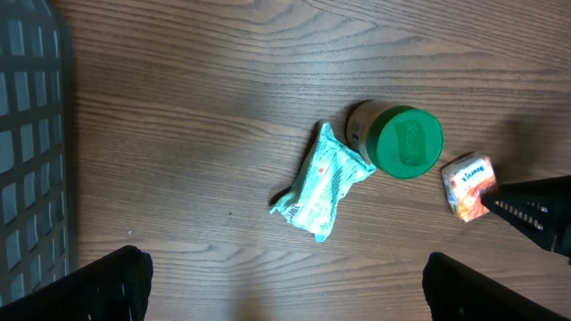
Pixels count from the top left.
Looking down the gripper's axis, the fingertips are behind the grey basket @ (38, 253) by 10.5 centimetres.
Only counting the approach direction, the green-lidded can is forward of the fingertip plane by 16.8 centimetres.
Measured sideways from the fingers, the position of the green-lidded can is 9.6 centimetres right.
